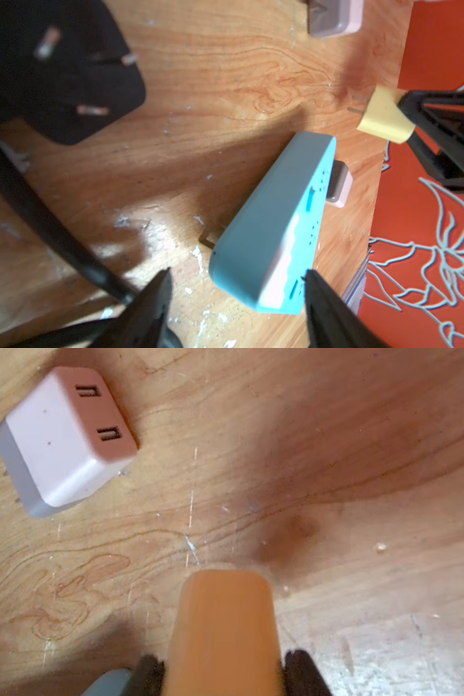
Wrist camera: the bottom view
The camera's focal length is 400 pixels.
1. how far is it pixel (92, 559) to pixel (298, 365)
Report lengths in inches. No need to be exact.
Looks like 5 in.
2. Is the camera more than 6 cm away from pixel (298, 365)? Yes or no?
Yes
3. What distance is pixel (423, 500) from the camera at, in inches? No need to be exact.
The depth is 5 in.
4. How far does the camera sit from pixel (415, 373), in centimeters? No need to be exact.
11 cm, roughly.
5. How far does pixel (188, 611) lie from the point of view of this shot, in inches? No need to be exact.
The camera is 4 in from pixel (188, 611).
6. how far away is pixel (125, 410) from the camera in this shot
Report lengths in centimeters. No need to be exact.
Its depth is about 16 cm.
